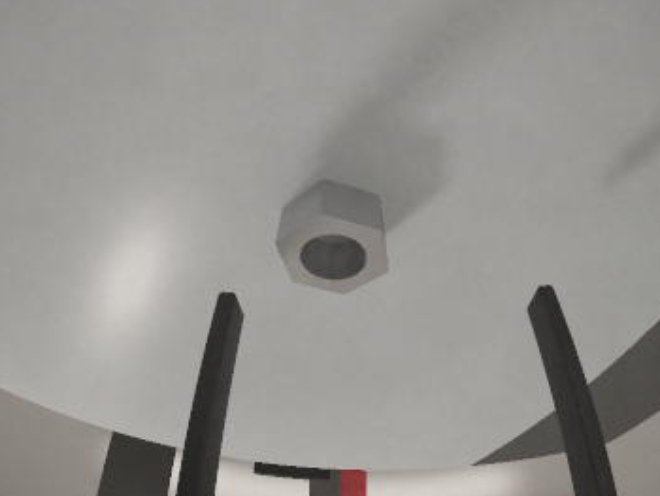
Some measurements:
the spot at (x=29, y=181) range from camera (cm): 12.6
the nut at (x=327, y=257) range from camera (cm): 13.5
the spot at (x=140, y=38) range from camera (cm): 8.8
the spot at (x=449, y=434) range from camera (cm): 30.4
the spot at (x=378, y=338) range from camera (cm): 18.6
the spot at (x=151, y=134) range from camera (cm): 11.1
